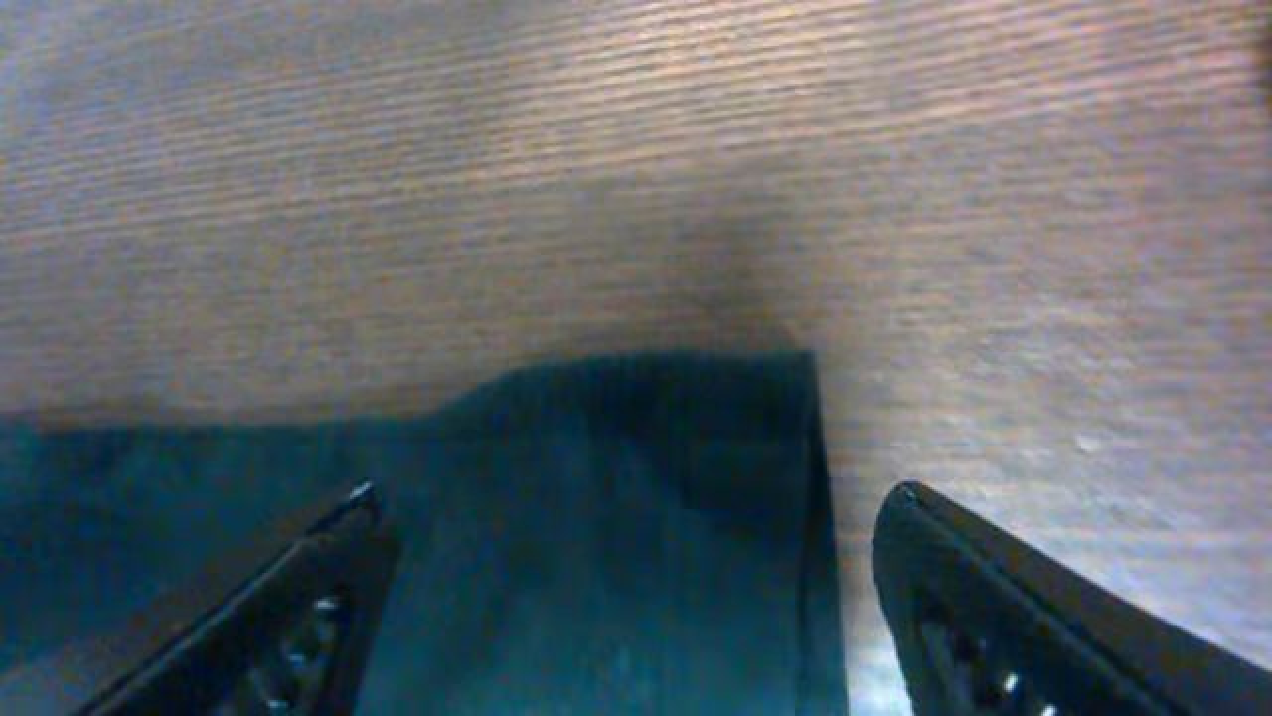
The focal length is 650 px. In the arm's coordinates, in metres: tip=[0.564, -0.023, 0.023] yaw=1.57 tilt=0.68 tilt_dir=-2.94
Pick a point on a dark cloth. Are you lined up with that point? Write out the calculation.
Dark cloth: at (607, 494)
Going straight down, the gripper lands at: (653, 575)
Gap right in the picture: about -0.009 m
Gap up in the picture: about 0.015 m
Picture right, in the arm's axes = (cos(yaw), sin(yaw)) = (cos(1.57), sin(1.57)) = (0.001, 1.000)
Picture up, in the arm's axes = (-sin(yaw), cos(yaw)) = (-1.000, 0.001)
Move = gap right * picture right + gap up * picture up = -0.009 * (0.001, 1.000) + 0.015 * (-1.000, 0.001) = (-0.015, -0.009) m
Goal = tip + move = (0.564, -0.023) + (-0.015, -0.009) = (0.549, -0.032) m
Distance to move = sqrt((-0.015)^2 + (-0.009)^2) = 0.017 m
Lined up (within 0.02 m)? 0.017 < 0.02, so yes
